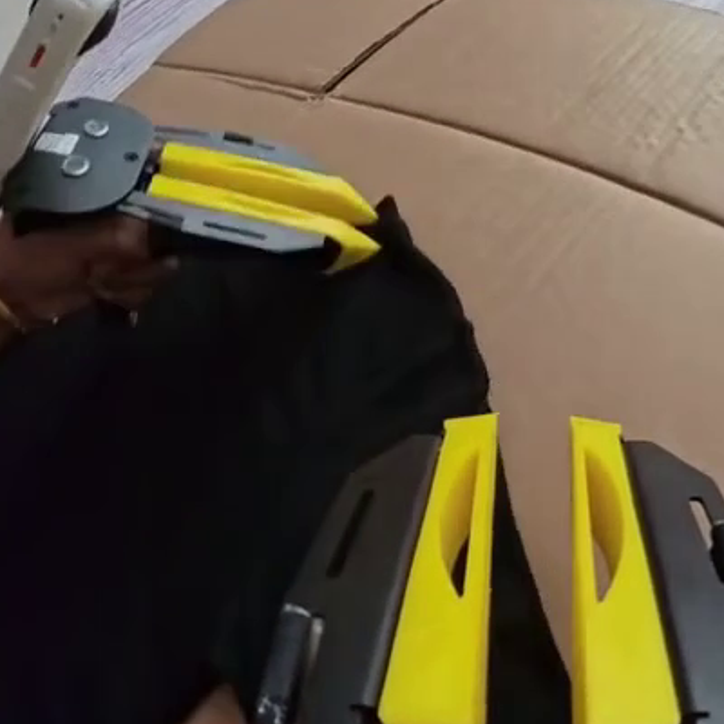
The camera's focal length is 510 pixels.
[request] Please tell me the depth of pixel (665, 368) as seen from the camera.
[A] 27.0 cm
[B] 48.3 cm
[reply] A
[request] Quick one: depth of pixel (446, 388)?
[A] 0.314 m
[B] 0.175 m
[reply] A
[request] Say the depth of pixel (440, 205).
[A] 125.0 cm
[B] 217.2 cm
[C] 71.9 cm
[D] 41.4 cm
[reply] D
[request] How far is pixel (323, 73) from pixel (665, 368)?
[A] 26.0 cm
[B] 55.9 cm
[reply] B
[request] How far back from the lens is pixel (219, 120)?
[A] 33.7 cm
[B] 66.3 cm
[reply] B
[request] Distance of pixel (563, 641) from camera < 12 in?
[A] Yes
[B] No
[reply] A
